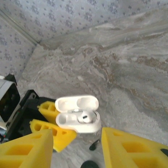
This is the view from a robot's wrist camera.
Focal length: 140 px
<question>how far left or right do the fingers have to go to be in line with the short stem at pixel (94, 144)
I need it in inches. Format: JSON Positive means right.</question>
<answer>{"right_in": 1.8}</answer>
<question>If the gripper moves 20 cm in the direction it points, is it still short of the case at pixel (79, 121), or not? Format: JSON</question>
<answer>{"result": false}</answer>
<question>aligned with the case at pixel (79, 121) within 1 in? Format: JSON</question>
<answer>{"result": false}</answer>
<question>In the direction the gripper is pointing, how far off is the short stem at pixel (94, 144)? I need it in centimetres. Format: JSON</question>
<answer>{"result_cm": 18.0}</answer>
